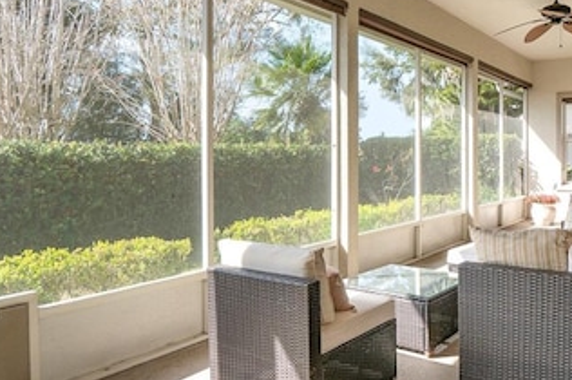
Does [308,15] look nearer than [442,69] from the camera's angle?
Yes

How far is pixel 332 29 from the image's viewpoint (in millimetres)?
4692

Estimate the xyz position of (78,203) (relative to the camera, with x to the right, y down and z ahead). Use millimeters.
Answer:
(-1092, 62, 3199)

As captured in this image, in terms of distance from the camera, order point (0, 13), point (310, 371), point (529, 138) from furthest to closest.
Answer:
point (529, 138), point (0, 13), point (310, 371)

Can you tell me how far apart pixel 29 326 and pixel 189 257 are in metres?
1.00

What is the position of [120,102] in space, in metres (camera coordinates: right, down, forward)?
(-0.93, -0.53, 3.33)

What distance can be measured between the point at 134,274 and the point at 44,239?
1.85 feet

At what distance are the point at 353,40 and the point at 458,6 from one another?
6.87 ft

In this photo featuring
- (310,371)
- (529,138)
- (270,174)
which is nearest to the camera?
(310,371)

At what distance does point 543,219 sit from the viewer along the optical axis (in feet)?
24.8

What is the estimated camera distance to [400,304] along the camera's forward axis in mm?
3288

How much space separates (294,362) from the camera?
239 centimetres

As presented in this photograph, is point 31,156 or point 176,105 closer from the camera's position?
point 31,156

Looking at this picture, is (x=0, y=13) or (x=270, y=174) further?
(x=270, y=174)

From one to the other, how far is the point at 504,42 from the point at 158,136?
6.29 metres

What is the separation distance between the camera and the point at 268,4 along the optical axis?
4.13 meters

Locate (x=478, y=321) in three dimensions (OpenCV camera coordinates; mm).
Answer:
(943, 642, 2468)

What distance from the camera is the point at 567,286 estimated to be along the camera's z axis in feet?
7.07

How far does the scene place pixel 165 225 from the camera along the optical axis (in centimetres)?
357

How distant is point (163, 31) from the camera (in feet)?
11.5

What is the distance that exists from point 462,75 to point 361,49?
2518mm

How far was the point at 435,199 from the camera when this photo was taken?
6.41m

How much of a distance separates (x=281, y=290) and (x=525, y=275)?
112 centimetres
